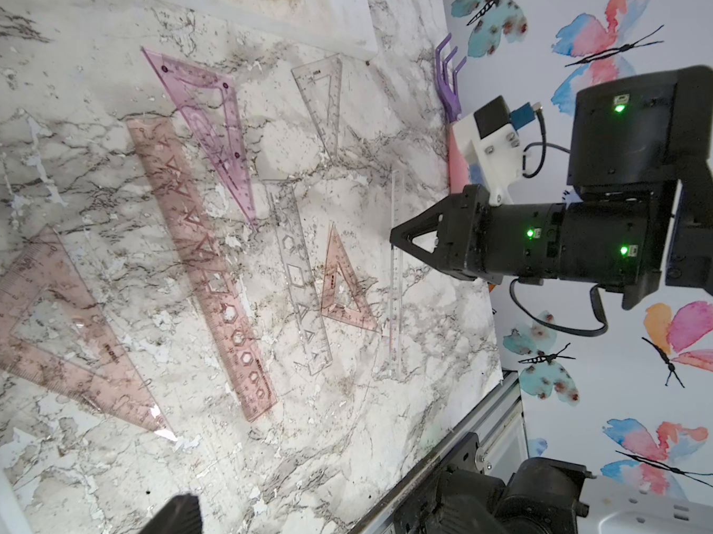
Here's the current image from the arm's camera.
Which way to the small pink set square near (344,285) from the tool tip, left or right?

right

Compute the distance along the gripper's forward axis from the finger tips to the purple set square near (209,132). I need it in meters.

0.230

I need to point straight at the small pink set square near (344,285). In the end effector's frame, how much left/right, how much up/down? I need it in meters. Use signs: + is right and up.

[0.024, -0.050]

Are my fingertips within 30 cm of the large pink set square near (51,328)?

Yep.

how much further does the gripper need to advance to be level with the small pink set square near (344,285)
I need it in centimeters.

26.4

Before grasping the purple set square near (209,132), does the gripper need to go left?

Yep.

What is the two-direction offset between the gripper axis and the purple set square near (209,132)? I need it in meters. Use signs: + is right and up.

[-0.082, 0.081]

